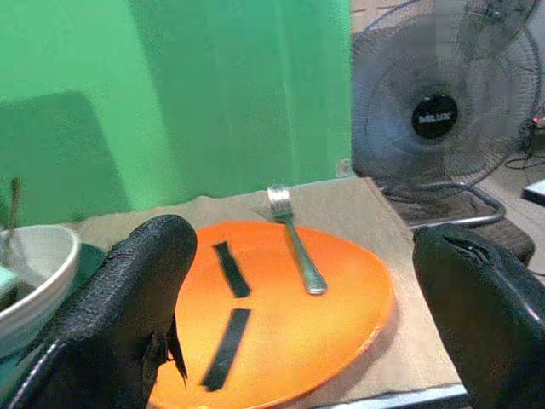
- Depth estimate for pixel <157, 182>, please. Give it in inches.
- Somewhere near 18.8 inches.
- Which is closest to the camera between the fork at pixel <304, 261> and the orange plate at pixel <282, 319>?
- The orange plate is closest.
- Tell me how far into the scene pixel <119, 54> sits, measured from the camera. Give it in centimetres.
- I'd estimate 40.1 centimetres.
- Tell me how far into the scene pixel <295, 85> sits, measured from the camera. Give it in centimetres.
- Approximately 43.7 centimetres.
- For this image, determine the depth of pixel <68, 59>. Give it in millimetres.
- 399 millimetres or so.
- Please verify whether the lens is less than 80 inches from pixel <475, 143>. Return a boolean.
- true
